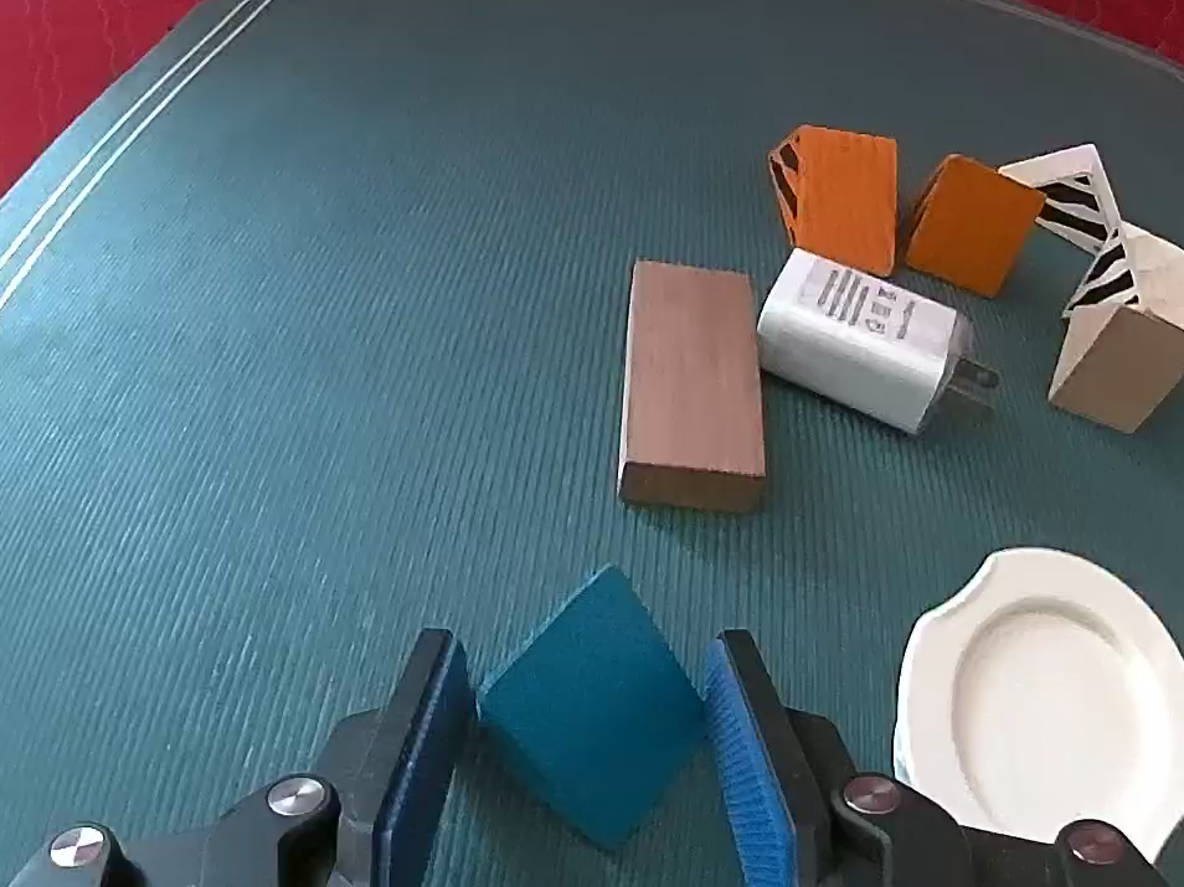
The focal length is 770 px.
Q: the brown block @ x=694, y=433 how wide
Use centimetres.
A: Maybe 2.7 centimeters.
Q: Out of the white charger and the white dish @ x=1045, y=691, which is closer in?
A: The white dish is closer to the camera.
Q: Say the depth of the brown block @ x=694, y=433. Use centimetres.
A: The camera is 14.3 centimeters from the brown block @ x=694, y=433.
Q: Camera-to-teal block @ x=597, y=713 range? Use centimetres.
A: Roughly 11.0 centimeters from the viewpoint.
